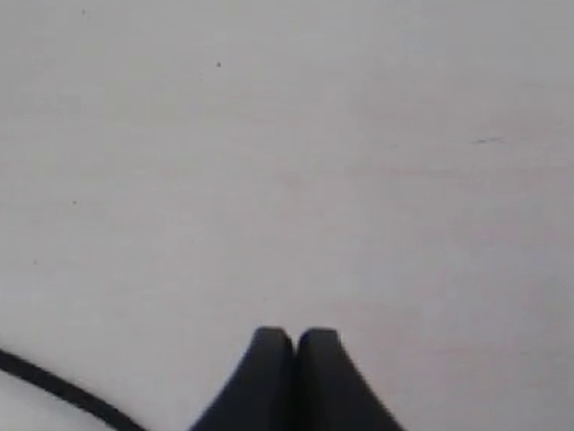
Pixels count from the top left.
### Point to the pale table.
(474, 89)

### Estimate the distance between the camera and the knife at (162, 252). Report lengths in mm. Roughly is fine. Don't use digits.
Not in the image

